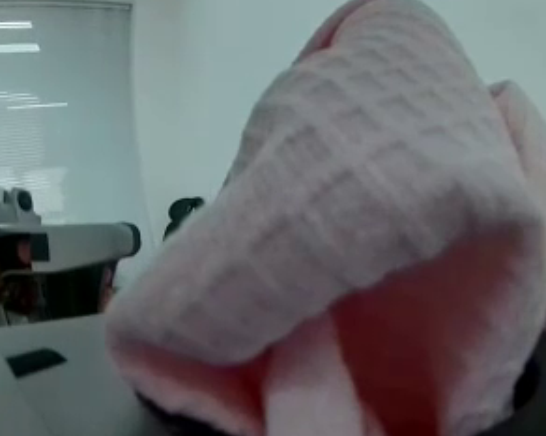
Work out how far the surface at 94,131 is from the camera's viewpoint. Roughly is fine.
1.7 m
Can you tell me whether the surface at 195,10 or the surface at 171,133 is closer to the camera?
The surface at 195,10
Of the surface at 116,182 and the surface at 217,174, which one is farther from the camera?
The surface at 116,182
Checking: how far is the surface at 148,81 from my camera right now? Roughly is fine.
1.8 m
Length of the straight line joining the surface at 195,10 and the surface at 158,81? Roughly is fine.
0.6 m
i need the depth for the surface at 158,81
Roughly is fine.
1.8 m
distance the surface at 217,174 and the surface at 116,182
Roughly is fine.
0.9 m
